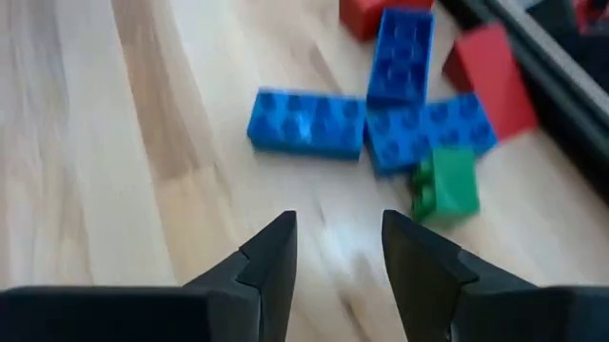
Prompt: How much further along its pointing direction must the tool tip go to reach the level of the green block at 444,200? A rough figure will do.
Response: About 3 cm

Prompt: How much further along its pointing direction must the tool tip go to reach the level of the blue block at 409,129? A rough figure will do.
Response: About 6 cm

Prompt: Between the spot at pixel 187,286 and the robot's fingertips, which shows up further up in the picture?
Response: The robot's fingertips

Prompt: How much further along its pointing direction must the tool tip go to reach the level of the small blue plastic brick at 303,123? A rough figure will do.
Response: About 7 cm

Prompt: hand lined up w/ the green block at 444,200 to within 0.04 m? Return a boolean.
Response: False

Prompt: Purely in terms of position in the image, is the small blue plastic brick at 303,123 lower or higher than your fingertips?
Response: Higher

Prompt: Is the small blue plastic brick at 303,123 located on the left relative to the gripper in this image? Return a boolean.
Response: True

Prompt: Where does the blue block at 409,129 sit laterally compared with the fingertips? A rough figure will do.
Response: 4 cm to the right

